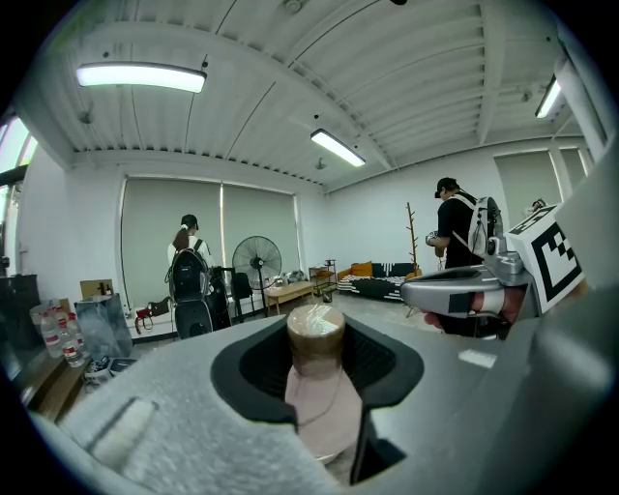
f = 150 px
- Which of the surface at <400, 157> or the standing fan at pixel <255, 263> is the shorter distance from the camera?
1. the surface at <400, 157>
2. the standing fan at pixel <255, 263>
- 2
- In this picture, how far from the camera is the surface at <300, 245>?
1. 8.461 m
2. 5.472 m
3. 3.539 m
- 3
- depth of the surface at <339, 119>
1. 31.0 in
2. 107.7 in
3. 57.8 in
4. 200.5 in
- 3
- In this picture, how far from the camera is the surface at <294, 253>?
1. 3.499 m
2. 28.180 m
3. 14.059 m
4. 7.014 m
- 1
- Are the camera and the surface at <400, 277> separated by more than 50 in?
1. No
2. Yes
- 2
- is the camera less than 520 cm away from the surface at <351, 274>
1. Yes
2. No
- 1
